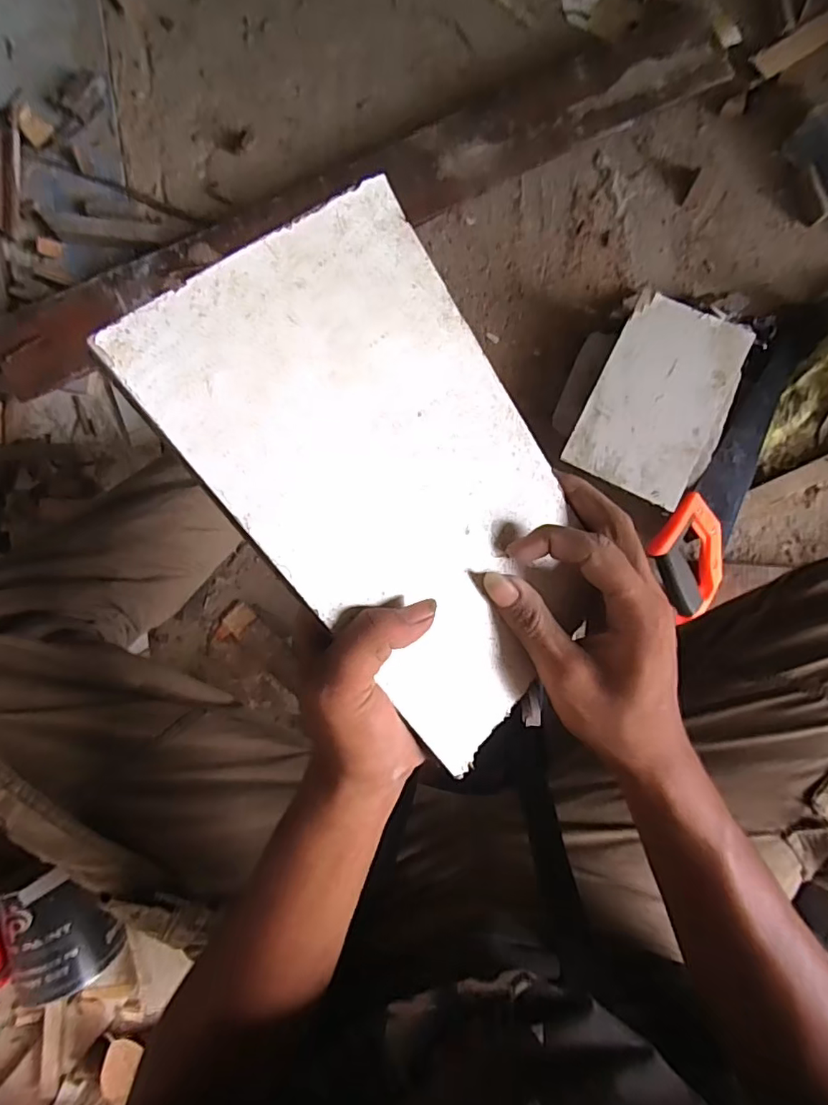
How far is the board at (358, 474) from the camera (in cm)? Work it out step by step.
Opposite edges: (188, 280), (469, 770)
Real size ≈ 26.8 cm
Apparent size = sqrt((469 - 188)^2 + (770 - 280)^2) = 565 px
Focal length ≈ 550 px
Distance from the camera = focal length * real size / apparent size = 550 * 26.8 / 565 = 26.1 cm
